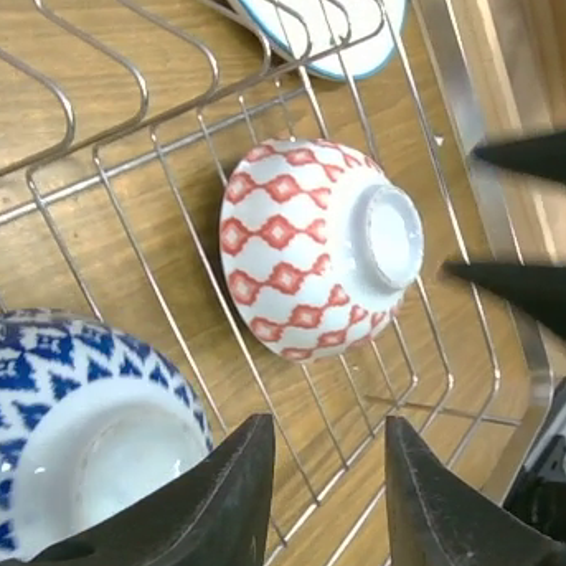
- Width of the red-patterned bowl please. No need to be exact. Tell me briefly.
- Just about 4 inches.
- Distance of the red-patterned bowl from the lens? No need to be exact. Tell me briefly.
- 11 inches or so.
